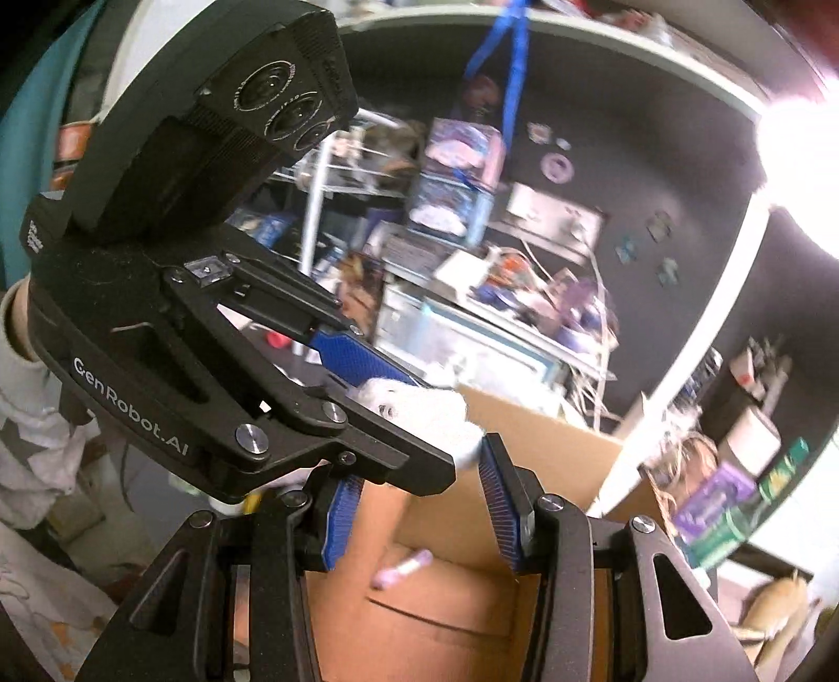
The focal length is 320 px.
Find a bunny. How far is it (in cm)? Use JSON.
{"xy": [425, 409], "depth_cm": 11.6}
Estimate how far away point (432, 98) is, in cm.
43.8
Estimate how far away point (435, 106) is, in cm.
44.4
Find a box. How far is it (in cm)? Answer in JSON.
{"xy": [551, 436], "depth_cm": 19.6}
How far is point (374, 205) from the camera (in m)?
0.552
